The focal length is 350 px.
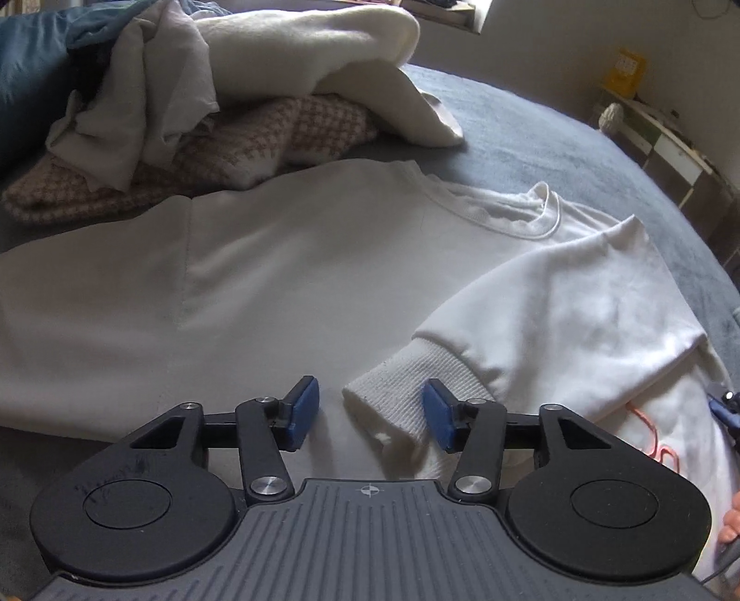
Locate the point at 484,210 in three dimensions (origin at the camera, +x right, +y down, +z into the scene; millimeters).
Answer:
(99, -83, 289)

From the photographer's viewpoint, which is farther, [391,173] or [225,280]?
[391,173]

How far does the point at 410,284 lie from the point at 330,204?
3.23 inches

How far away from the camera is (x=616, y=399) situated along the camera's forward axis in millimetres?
189

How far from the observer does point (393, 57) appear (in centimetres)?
31.9

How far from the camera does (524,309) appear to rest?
0.210 m

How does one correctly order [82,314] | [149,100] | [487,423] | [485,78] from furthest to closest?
[485,78] → [149,100] → [82,314] → [487,423]

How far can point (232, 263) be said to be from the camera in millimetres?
191

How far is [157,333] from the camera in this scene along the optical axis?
0.159m

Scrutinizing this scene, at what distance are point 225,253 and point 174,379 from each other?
3.21 inches

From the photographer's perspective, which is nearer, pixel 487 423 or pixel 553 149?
pixel 487 423

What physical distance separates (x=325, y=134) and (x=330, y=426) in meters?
0.255

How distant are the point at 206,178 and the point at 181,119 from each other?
5.0cm

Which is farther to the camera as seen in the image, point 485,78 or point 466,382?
point 485,78

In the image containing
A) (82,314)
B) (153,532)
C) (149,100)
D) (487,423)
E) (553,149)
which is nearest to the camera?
(153,532)

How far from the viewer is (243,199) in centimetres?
21.3

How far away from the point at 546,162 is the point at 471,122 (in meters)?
0.135

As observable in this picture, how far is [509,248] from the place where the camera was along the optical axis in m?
0.271

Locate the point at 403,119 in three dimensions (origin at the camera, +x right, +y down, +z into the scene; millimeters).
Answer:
(35, -202, 340)

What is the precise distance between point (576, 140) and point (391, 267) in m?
0.712

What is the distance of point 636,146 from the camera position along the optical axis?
1126mm

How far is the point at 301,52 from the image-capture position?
0.228m

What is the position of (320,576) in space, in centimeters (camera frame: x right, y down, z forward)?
(-0.8, 4.1, 4.0)
